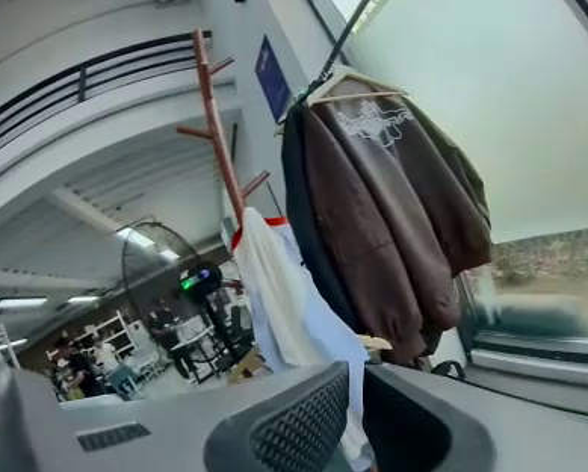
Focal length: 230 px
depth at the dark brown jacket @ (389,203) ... 49.1 centimeters.
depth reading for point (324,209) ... 54.9 centimeters.
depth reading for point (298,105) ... 62.3 centimeters.
